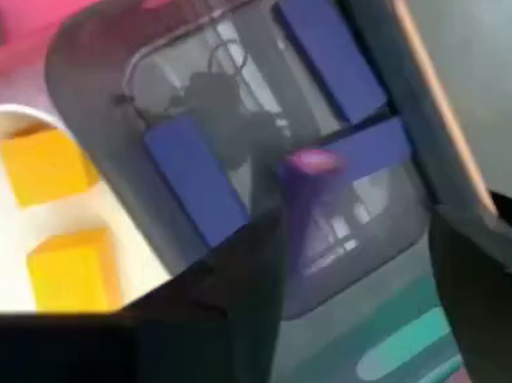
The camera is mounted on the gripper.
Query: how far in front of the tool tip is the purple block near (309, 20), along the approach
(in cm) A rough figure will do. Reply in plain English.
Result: Still 13 centimeters.
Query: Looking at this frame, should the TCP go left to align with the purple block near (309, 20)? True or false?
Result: True.
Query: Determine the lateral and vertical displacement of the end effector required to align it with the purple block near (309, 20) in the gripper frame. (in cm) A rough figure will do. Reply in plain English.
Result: Move the gripper 1 centimeter left and 4 centimeters up.
